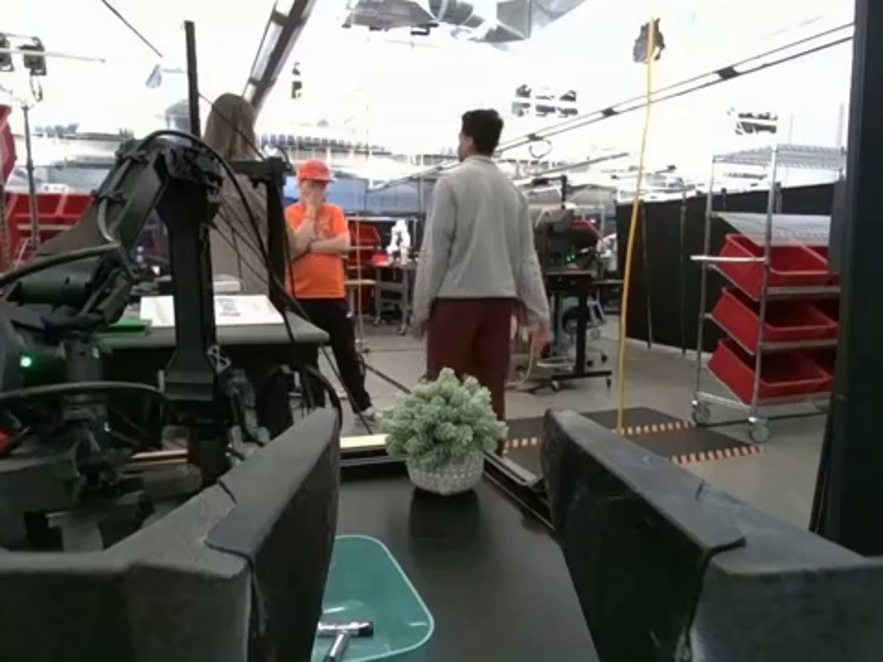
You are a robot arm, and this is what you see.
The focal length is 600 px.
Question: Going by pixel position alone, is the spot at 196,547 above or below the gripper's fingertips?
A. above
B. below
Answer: B.

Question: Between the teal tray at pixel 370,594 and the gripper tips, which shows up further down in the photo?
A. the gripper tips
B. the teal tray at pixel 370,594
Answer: B.

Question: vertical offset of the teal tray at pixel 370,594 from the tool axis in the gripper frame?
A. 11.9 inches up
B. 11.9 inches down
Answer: B.

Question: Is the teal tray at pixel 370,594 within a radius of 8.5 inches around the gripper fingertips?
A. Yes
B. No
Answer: B.

